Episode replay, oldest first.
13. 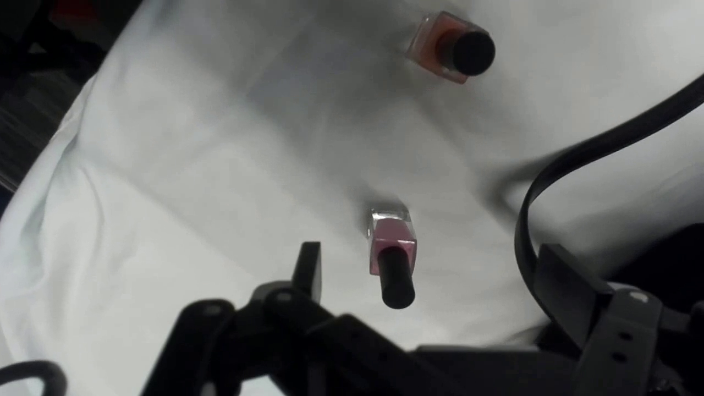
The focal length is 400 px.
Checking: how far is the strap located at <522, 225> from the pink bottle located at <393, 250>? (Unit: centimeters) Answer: Estimated: 7.6 centimetres.
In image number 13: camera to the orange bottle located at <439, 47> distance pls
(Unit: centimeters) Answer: About 18.7 centimetres from the camera.
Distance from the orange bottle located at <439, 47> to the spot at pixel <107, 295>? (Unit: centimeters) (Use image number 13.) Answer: 28.8 centimetres
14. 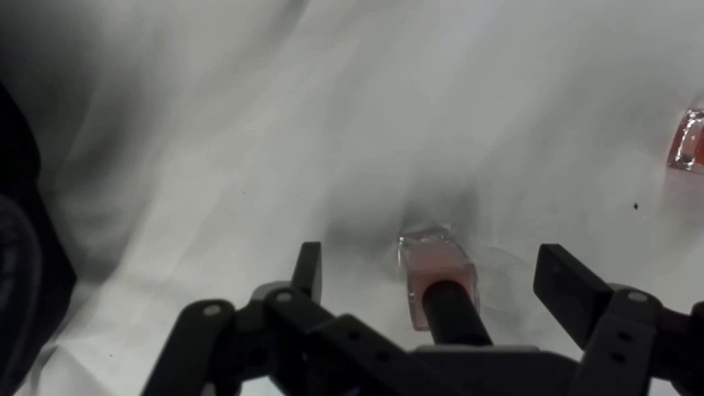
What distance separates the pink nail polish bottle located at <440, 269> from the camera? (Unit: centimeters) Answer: Roughly 15.4 centimetres from the viewpoint.
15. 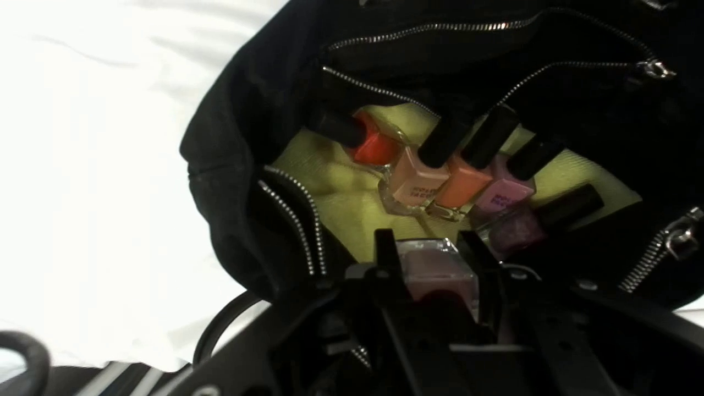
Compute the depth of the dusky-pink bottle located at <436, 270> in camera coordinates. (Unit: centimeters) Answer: It's roughly 14.2 centimetres from the lens.
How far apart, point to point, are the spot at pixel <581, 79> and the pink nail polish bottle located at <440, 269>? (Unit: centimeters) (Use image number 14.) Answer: It's about 10.5 centimetres.
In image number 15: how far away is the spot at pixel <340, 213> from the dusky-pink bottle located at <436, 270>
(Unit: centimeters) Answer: It comes to 12.6 centimetres.
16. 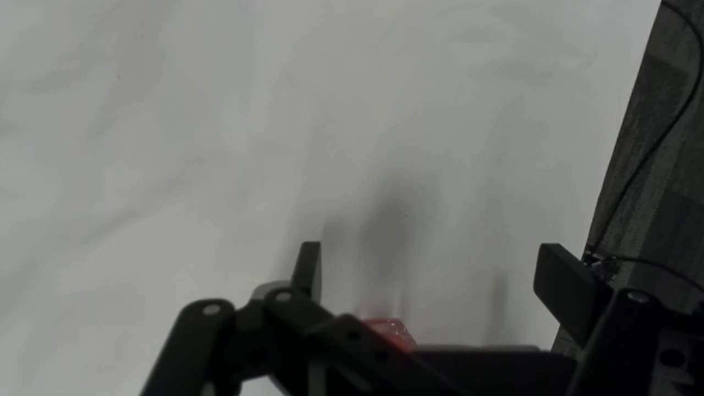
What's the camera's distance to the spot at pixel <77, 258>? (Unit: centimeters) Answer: Close to 18.3 centimetres.
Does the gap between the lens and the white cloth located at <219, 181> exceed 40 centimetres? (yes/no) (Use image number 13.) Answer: No
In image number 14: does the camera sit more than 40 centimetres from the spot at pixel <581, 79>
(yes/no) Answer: No
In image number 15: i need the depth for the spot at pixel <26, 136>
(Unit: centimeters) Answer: It's 33.7 centimetres away.
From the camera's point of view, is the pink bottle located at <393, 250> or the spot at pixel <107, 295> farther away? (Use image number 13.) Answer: Probably the spot at pixel <107, 295>.
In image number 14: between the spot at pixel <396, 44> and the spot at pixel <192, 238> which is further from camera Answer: My answer is the spot at pixel <192, 238>.
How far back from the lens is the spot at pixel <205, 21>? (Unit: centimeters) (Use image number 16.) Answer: Close to 18.2 centimetres.
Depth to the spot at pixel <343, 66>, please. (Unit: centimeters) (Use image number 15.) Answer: The spot at pixel <343, 66> sits about 20.9 centimetres away.
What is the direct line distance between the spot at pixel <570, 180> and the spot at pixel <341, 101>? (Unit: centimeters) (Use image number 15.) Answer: Looks like 15.4 centimetres.
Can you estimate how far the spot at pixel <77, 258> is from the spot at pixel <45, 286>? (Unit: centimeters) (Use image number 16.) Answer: That's roughly 1.9 centimetres.
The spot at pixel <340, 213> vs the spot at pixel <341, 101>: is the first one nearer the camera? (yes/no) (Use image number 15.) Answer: No
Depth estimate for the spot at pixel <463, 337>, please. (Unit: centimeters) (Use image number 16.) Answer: Somewhere near 21.3 centimetres.
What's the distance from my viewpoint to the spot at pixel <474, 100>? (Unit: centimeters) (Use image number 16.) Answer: I'd estimate 20.1 centimetres.
